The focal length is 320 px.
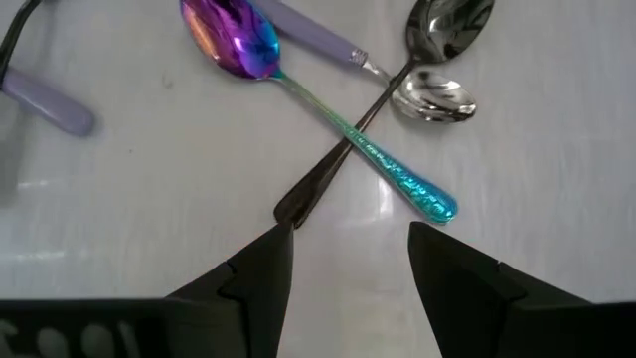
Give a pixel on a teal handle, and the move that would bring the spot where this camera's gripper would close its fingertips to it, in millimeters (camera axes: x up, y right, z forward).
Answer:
(331, 115), offset (58, -6, 87)

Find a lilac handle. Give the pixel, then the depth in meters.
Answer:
(320, 34), 0.207 meters

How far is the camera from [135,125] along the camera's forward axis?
0.19 meters

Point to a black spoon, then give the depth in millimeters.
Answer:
(398,81), 204 millimeters

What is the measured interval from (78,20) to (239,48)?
11.1cm

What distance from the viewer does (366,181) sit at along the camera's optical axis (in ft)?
0.64

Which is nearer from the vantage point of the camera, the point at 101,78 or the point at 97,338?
the point at 97,338

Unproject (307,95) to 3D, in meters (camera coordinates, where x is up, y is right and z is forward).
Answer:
(0.052, -0.010, 0.198)

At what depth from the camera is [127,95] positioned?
197 mm

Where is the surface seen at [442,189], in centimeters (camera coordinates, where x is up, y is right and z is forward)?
(-0.5, 7.2, 19.5)

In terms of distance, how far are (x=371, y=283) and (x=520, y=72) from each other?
0.17 m

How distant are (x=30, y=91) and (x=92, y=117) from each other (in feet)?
0.13

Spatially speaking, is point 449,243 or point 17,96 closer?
point 449,243

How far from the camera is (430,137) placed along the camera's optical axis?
20.0cm

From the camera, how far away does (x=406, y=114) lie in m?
0.20

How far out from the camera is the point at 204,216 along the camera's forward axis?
18.7cm

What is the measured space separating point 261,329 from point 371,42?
19.0 centimetres

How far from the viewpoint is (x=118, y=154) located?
0.19 meters

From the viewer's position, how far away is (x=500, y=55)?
0.21 meters

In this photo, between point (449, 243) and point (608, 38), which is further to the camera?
point (608, 38)
